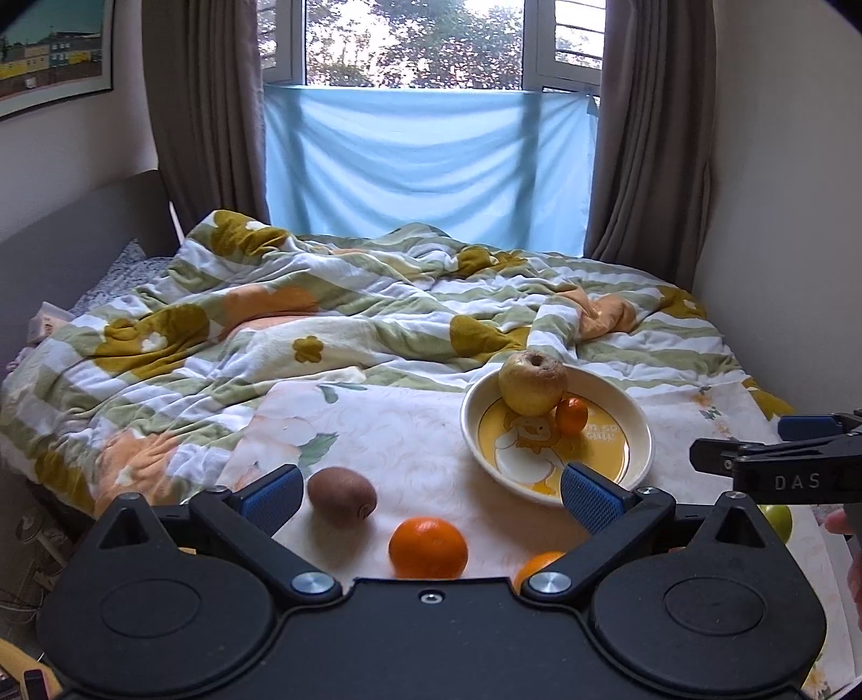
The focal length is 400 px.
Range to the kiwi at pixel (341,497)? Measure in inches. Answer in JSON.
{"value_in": 11.9}
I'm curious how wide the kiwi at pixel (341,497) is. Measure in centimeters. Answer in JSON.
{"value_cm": 5.6}
